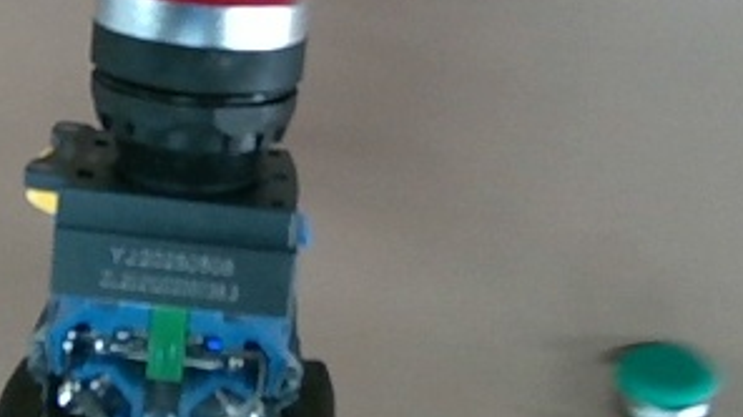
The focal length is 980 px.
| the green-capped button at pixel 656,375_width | 1.6 in. |
